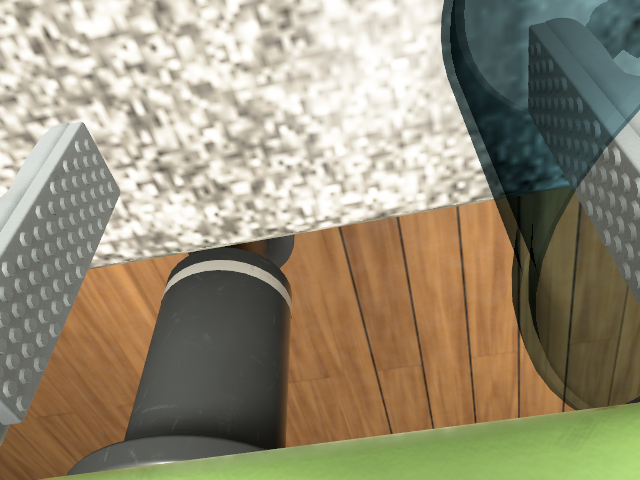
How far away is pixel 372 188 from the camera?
0.747 ft

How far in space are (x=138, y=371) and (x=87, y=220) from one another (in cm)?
176.3

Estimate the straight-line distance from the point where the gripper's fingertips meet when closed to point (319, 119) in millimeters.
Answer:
66

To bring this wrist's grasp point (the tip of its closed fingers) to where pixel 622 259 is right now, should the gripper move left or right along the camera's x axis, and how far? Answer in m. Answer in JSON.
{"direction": "right", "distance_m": 0.053}

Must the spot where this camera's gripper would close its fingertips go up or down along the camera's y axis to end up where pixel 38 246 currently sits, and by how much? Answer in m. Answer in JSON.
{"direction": "down", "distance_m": 0.031}

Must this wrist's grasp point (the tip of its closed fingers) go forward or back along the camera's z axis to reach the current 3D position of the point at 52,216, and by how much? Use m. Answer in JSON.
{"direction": "back", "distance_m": 0.019}

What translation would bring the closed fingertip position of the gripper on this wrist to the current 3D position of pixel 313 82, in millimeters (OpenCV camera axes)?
(1, -23, 56)

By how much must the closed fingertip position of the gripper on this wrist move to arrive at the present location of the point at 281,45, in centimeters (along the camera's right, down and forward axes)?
(-0.9, -3.3, 4.8)

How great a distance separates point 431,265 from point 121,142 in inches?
53.01

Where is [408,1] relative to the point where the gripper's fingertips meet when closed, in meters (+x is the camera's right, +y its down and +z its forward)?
(0.031, -0.043, 0.039)

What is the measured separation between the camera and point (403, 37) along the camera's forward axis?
0.622ft

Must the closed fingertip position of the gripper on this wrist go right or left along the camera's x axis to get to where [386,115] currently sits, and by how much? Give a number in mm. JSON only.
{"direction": "right", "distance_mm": 27}

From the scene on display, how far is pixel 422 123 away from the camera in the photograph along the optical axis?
210 millimetres

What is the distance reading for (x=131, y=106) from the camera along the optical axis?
0.672ft

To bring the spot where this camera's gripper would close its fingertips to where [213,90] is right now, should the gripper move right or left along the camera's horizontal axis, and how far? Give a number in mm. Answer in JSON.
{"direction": "left", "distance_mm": 32}

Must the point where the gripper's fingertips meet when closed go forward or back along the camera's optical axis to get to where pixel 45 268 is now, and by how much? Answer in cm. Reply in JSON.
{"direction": "back", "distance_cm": 2.6}

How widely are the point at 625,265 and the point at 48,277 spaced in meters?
0.106

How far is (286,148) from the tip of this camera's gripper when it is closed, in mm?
73

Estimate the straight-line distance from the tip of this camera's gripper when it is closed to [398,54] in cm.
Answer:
6.5

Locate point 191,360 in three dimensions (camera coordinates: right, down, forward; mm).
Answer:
(-88, 83, 409)
